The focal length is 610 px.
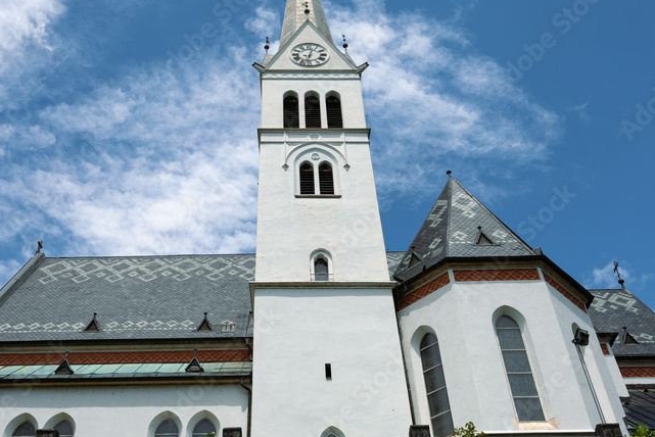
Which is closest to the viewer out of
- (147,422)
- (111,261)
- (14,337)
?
(147,422)

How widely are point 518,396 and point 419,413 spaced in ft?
9.24

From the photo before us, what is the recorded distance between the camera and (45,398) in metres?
18.4

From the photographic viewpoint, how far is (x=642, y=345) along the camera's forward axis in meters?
26.6

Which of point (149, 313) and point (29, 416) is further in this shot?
point (149, 313)

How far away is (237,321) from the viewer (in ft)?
78.9

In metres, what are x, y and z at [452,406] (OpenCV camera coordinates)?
(3.41, 5.22, 17.12)

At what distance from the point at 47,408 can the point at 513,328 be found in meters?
14.4

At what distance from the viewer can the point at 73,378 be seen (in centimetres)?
1850

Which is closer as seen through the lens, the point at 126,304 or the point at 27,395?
the point at 27,395

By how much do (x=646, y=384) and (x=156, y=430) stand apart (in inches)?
762

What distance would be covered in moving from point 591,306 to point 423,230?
12.0 metres

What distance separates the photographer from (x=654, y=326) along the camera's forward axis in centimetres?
2790

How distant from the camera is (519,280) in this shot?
18791 mm

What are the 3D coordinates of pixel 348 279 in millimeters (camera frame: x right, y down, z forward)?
(668, 2011, 20256)

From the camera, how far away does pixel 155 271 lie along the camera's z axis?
2821 cm

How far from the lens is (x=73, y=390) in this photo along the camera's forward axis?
18.5 meters

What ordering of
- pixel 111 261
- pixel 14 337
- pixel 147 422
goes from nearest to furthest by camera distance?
pixel 147 422 → pixel 14 337 → pixel 111 261

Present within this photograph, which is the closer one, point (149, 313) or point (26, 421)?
point (26, 421)

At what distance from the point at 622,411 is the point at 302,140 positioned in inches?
560

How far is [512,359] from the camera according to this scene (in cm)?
1759

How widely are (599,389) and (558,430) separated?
8.92 feet

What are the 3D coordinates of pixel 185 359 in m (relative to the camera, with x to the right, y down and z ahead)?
(-5.26, 5.21, 21.93)
